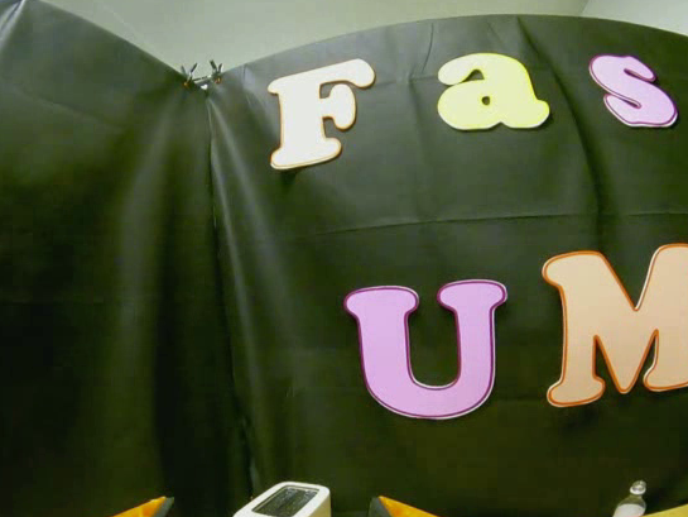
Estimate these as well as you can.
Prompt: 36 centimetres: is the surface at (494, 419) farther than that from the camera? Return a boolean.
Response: True

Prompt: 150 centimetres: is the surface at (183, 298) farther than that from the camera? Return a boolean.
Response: False

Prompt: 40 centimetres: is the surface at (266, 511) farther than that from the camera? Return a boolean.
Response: True

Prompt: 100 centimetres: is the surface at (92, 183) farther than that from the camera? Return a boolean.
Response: False

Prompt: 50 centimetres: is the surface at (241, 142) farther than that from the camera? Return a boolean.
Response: True

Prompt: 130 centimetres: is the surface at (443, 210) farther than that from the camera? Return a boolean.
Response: False

